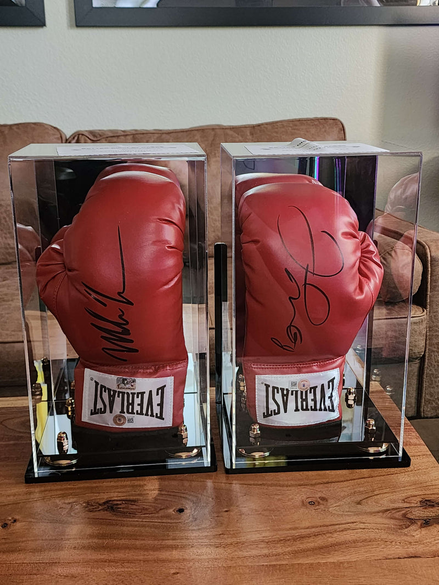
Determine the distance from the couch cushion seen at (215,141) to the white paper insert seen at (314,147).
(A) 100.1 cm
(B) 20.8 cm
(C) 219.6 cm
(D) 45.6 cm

(A)

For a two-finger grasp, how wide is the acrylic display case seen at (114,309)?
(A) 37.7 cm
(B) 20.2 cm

(B)

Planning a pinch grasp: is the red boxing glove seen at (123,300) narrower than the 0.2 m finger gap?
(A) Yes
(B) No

(A)

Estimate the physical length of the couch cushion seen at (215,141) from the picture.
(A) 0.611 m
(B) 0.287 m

(A)

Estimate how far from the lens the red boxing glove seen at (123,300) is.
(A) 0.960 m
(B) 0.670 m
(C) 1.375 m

(A)

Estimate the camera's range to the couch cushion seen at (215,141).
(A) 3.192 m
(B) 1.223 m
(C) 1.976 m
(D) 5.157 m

(C)

